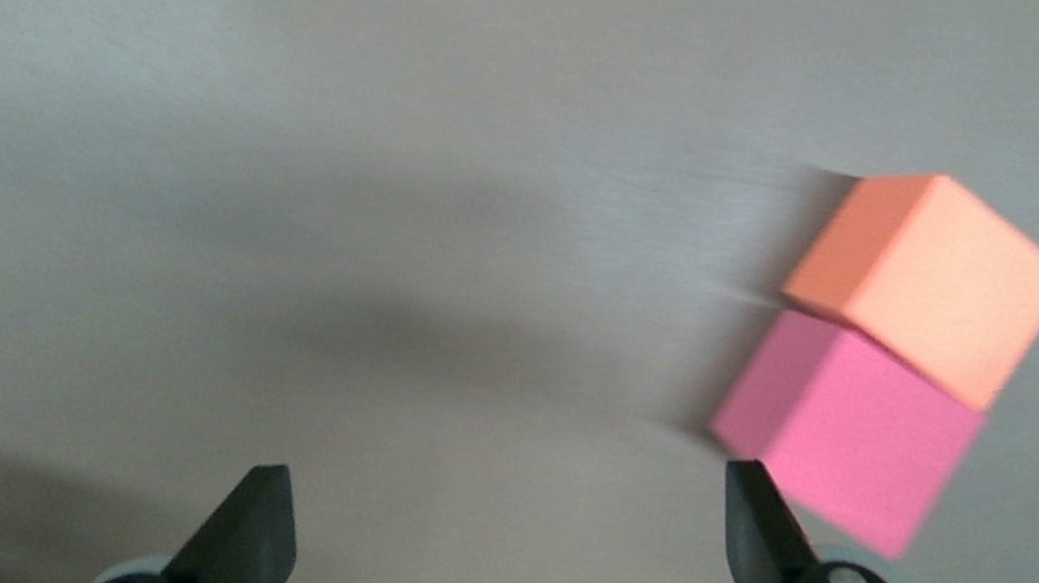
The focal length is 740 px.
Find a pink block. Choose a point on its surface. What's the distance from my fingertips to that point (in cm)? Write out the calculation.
Where the fingertips would meet: at (511, 473), depth ~ 16.4 cm
Pink block: at (861, 441), depth ~ 25.4 cm
Forward = object depth - fingertip depth = 25.4 - 16.4 = 9.0 cm
Right of the fingertips ~ 11.6 cm
Down from the fingertips ~ 2.2 cm
Straight-line distance = sqrt(forward**2 + right**2 + down**2) = sqrt(9.0**2 + 11.6**2 + 2.2**2) = 14.8 cm
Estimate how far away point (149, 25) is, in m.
0.307
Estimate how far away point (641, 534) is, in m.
0.309
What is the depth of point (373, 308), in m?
0.307
